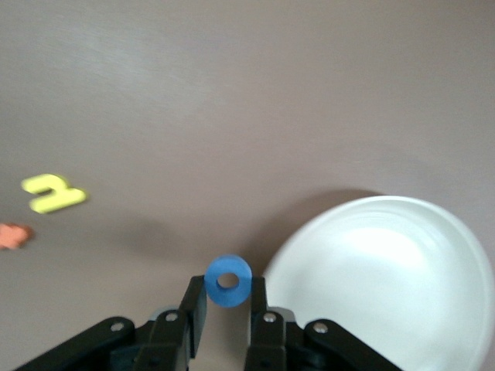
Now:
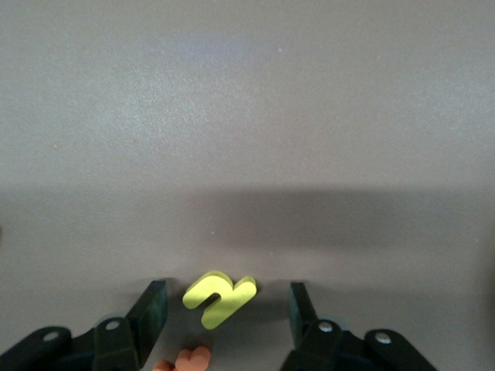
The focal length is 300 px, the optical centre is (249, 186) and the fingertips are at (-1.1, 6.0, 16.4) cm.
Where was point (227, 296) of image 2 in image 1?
[60, 193]
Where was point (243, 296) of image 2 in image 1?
[71, 197]
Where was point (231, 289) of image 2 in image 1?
[65, 190]
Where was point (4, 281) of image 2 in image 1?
out of view
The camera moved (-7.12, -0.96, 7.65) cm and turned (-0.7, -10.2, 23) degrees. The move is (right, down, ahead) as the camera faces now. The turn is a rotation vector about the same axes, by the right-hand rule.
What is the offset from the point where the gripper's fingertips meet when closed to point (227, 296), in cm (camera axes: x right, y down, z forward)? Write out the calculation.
Same point in image 1: (60, 193)
Lens distortion: small
Corrected for the turn = (60, 193) rotated by (0.7, 10.2, -23) degrees = (142, 246)
Shift in x = 142 - 227 = -85 px
Pixels from centre = 142 - 249 = -107 px
Depth = (focal length × move right - pixels from centre × move ahead) / shift = (300 × (-7.12) - (-107) × 7.65) / (-85) = (-2136 - (-818.55)) / (-85) = -1317.45 / (-85) = 15.5 cm
Right of the camera = (x - centre x) × depth / focal length = (227 - 249) × 15.5 / 300 = -1.1 cm
Down from the camera = (y - centre y) × depth / focal length = (296 - 186) × 15.5 / 300 = 5.7 cm
Offset = (right, down, depth) - fingertips = (-1.1, 5.7, 15.5) - (-1.1, 6.0, 16.4) = (0.0, -0.3, -0.9) cm
Between the fingers? yes
